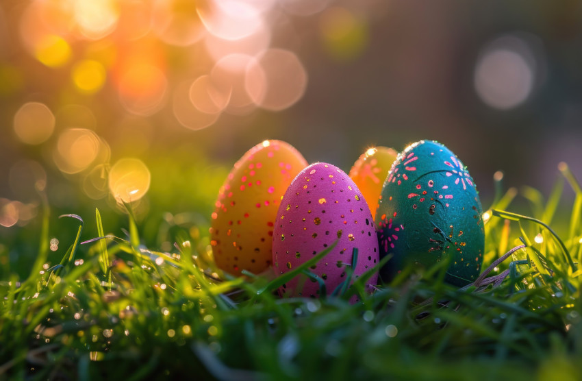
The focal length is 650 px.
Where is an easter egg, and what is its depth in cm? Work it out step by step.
Position in the image: (430, 214)
Endpoints: (416, 143), (446, 281)
Apparent span = √((446 − 416)² + (281 − 143)²) = 141 px
Actual span ≈ 5.5 cm
Depth = focal length × actual span / apparent span = 650 × 5.5 / 141 = 25.4 cm
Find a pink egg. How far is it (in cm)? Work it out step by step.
Position in the image: (322, 227)
Endpoints: (319, 295), (326, 164)
Apparent span = √((326 − 319)² + (295 − 164)²) = 131 px
Actual span ≈ 5.0 cm
Depth = focal length × actual span / apparent span = 650 × 5.0 / 131 = 24.8 cm
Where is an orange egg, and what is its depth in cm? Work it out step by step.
Position in the image: (252, 206)
Endpoints: (226, 272), (277, 140)
Apparent span = √((277 − 226)² + (272 − 140)²) = 142 px
Actual span ≈ 6.1 cm
Depth = focal length × actual span / apparent span = 650 × 6.1 / 142 = 27.9 cm
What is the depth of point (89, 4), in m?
0.315
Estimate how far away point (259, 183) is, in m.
0.277
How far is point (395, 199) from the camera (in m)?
0.253
